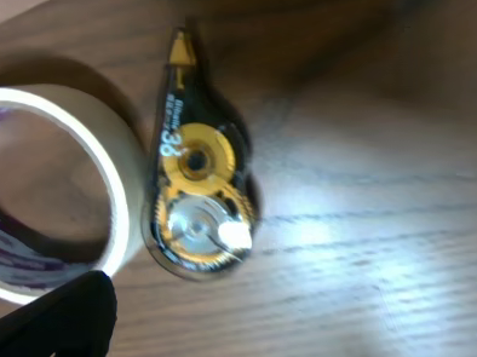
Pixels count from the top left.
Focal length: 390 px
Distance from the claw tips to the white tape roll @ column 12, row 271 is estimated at 14.4 cm.
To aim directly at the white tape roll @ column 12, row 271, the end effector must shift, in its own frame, down.
